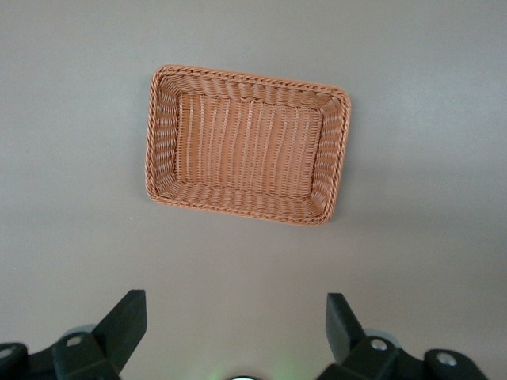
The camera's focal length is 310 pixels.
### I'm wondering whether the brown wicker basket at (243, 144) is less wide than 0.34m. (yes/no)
Yes.

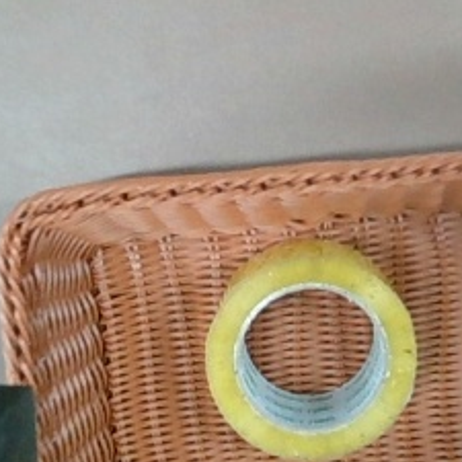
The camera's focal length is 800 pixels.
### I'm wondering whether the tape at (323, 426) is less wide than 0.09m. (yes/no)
No.

